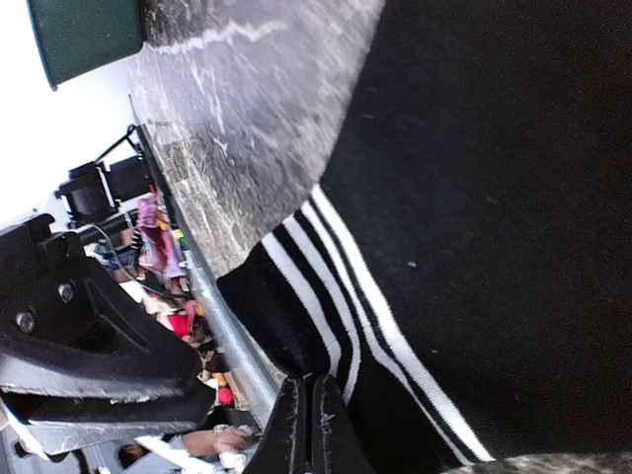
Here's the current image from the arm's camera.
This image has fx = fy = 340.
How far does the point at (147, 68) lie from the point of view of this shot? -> 10.2 in
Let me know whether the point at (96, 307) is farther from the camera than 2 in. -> yes
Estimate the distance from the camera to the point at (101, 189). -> 16.3 in
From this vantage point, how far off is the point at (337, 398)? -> 3.4 in
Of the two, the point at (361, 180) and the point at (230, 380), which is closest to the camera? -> the point at (361, 180)
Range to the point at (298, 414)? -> 3.0 in
